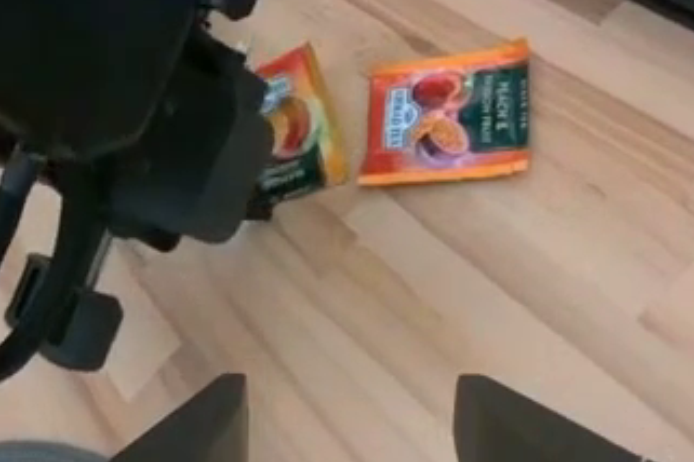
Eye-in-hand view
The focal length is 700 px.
How wide do my fingers need to spread to hold the orange-yellow tea sachet @ (450, 100)? Tell me briefly. Best guess: 7.2 cm.
How far from the camera would you say the orange-yellow tea sachet @ (450, 100) is? Tell me briefly. It's about 31.9 cm away.
